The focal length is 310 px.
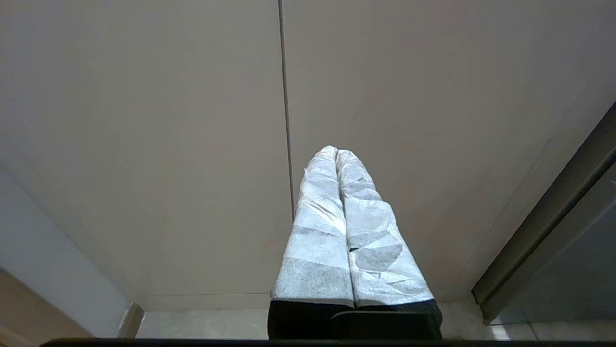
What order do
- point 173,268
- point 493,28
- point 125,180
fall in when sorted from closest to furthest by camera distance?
point 493,28, point 125,180, point 173,268

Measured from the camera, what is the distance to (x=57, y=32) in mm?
401

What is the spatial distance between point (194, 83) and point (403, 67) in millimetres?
296

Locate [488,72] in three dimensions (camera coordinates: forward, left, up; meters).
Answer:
(0.426, -0.248, 0.145)

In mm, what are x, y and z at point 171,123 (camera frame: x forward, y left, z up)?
(502, 220, 88)

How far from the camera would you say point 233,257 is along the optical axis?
31.12 inches

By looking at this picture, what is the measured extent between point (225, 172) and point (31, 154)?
0.349 m

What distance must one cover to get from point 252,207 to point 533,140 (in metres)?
0.517

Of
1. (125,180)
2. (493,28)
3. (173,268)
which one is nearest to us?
(493,28)

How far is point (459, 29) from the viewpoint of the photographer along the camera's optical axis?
0.388m

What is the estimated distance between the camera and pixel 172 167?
57.3cm

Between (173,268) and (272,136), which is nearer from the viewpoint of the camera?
(272,136)

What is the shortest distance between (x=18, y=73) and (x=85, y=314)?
0.659 metres

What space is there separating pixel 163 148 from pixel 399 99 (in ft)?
1.310

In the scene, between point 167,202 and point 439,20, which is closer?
point 439,20

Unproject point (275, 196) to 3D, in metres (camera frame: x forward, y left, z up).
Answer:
(0.612, 0.065, -0.037)

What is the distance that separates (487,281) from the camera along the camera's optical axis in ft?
2.813

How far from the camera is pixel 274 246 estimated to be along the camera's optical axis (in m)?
0.736

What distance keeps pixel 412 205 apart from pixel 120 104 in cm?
55.2

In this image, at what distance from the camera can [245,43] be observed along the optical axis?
15.86 inches

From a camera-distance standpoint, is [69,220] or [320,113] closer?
[320,113]

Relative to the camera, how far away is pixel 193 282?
897mm

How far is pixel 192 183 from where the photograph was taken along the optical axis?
60.3 centimetres
